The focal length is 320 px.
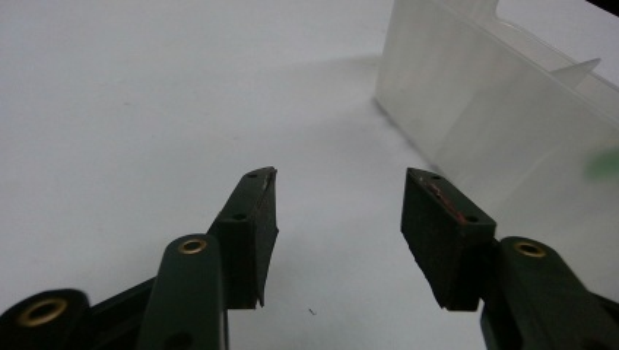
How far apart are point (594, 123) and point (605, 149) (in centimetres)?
1.1

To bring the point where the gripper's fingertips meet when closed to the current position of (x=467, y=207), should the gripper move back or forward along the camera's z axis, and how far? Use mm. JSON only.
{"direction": "back", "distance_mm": 36}

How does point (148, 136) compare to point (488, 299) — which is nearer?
point (488, 299)

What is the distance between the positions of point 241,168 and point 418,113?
4.80 inches

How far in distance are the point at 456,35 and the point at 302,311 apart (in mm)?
163

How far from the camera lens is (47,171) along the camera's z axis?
0.572 feet

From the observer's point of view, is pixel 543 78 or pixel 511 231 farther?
pixel 511 231

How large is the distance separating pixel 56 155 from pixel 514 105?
250mm

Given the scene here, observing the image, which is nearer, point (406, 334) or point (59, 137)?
point (406, 334)

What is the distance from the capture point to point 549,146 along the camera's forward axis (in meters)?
0.144

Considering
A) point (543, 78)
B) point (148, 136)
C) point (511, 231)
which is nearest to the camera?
point (543, 78)

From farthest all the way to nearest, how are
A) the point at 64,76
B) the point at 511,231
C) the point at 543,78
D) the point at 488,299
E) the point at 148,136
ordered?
1. the point at 64,76
2. the point at 148,136
3. the point at 511,231
4. the point at 543,78
5. the point at 488,299

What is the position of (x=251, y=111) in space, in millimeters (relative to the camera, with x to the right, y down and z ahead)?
(-41, -45, 228)

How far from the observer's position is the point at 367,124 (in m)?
0.238

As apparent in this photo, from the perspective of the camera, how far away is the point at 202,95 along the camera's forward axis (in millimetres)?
231

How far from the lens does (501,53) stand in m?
0.151

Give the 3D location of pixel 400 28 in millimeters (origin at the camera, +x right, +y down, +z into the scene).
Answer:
(60, -94, 202)

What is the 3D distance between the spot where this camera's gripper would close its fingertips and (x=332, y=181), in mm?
87

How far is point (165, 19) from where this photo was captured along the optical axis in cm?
29.1

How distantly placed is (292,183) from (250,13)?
217mm

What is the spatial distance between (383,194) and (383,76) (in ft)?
0.300

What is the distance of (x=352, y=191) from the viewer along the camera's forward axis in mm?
196

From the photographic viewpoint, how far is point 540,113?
0.469 ft

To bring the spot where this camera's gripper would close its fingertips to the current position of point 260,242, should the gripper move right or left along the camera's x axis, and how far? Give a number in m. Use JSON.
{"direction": "left", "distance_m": 0.023}

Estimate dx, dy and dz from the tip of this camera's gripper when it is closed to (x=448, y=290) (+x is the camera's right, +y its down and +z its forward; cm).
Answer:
(2.3, 2.1, -3.8)

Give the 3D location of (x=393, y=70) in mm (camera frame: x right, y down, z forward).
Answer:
(60, -73, 220)

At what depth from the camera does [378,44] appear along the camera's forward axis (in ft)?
1.050
